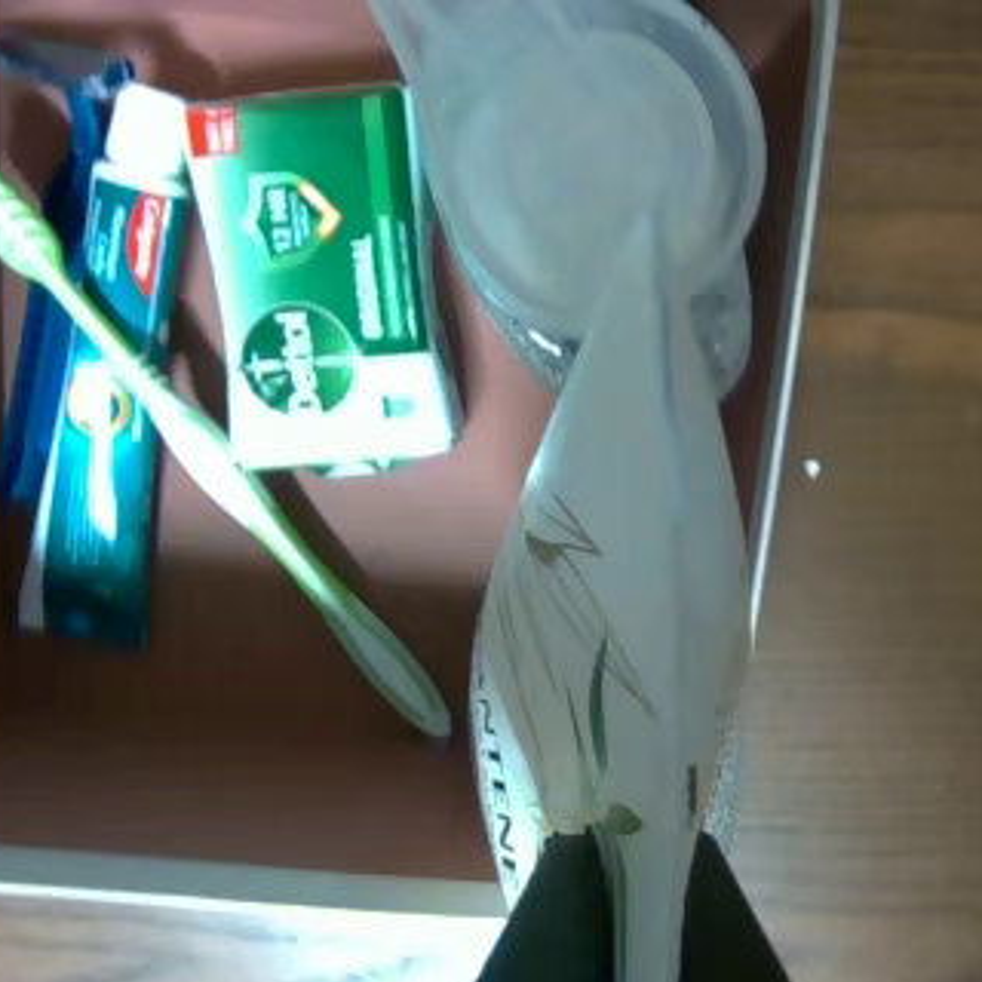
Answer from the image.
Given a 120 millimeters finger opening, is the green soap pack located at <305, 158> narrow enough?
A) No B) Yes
B
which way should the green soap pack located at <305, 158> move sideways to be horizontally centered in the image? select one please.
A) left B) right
B
